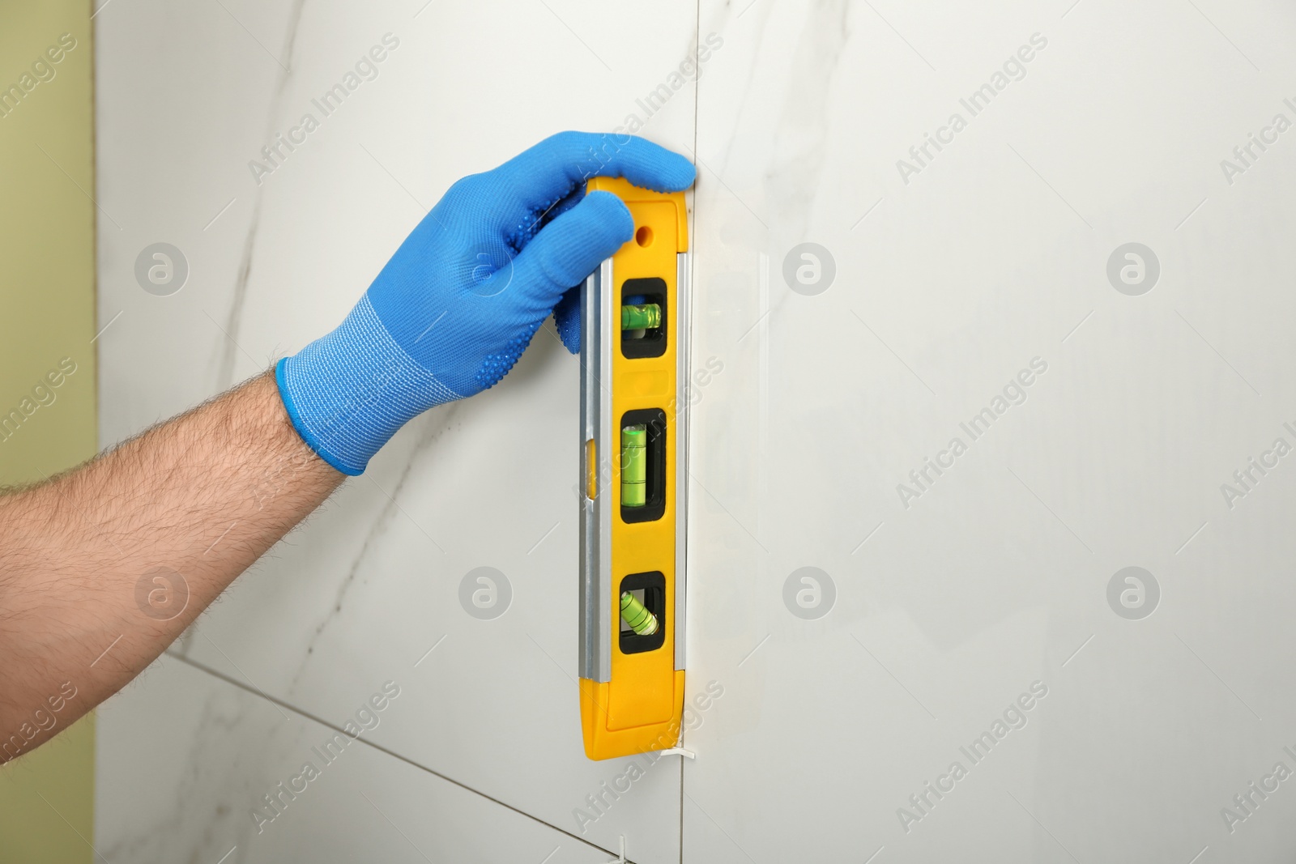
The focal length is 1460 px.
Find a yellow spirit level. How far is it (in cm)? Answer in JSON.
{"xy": [635, 481], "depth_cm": 57.9}
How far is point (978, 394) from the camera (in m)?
0.503
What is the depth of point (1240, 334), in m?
0.462
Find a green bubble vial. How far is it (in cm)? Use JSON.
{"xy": [634, 466], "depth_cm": 57.8}
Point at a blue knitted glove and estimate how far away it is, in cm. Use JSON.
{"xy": [470, 291], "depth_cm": 59.5}
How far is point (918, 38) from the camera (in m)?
0.505
